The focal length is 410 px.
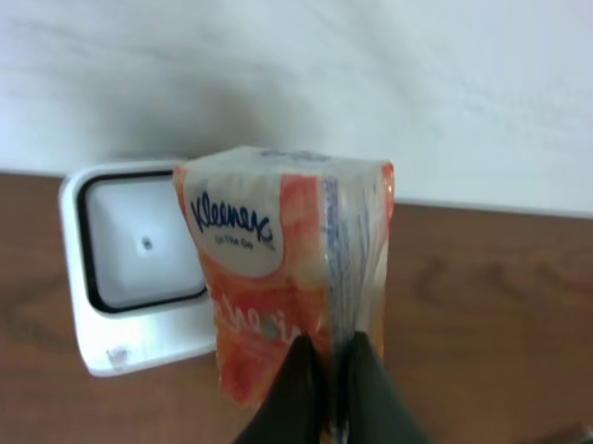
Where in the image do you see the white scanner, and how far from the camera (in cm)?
(132,269), 25.6 cm

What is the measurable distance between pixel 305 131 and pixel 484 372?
0.274m

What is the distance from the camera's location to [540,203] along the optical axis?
454 mm

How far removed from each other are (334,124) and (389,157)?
70 millimetres

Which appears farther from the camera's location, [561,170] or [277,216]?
[561,170]

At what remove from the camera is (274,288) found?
0.092 meters

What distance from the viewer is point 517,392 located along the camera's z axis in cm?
37.0

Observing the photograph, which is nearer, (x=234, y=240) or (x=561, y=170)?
(x=234, y=240)

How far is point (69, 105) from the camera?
26.8cm

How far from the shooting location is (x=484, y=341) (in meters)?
0.384

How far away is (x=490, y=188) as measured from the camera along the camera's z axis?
0.412m

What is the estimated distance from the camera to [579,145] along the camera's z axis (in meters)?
0.350

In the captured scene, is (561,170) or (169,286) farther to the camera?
(561,170)

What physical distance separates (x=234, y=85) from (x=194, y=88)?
0.024 meters

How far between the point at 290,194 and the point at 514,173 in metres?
0.379

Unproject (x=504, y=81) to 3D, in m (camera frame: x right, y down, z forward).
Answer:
(0.143, -0.097, 0.272)

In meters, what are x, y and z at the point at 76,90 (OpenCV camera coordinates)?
(-0.132, -0.080, 0.258)

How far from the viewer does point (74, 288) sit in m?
0.244
